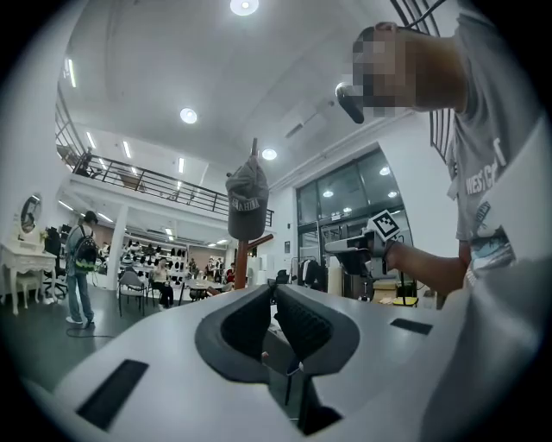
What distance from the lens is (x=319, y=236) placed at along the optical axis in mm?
4090

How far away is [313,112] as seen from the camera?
2939 mm

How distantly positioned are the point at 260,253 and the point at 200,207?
3.16m

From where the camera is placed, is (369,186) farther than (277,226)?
No

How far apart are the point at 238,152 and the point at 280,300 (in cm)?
510.9

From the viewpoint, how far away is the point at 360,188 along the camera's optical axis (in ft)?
11.13

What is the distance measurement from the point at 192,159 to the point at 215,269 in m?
4.36

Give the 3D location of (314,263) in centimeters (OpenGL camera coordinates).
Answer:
(116.4, -121.1, -353.5)

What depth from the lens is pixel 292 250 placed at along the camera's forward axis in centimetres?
449.5

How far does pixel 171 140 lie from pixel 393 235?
219.16 inches

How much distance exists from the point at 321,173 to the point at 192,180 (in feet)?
15.47

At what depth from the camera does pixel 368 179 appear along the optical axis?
3.23 meters

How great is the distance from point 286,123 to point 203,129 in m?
2.60

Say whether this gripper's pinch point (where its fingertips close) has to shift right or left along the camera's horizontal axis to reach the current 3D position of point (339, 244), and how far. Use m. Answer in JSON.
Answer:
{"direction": "right", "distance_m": 0.154}

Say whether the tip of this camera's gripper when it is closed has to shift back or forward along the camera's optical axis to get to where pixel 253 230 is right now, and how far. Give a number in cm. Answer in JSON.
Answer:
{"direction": "forward", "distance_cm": 26.7}

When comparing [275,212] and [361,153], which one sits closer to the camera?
[361,153]

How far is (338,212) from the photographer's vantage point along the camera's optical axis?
3.78 meters

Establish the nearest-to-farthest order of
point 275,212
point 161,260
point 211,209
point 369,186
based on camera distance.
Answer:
point 161,260 → point 369,186 → point 211,209 → point 275,212

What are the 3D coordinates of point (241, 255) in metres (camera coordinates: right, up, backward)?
(-0.094, -0.100, -0.362)

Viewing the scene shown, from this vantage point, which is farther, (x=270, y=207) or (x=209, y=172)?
(x=270, y=207)

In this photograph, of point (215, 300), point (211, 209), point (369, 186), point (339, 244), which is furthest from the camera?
point (211, 209)

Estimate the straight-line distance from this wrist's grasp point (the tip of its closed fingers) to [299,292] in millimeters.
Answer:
25

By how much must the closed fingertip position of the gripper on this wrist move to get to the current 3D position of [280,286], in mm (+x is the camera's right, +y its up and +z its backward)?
(-2, 1, 10)

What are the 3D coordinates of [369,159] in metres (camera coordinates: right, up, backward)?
(2.958, 1.920, -3.263)

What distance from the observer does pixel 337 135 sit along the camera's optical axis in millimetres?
3395

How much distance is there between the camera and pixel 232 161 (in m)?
4.70

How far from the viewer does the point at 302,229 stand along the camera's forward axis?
15.413 feet
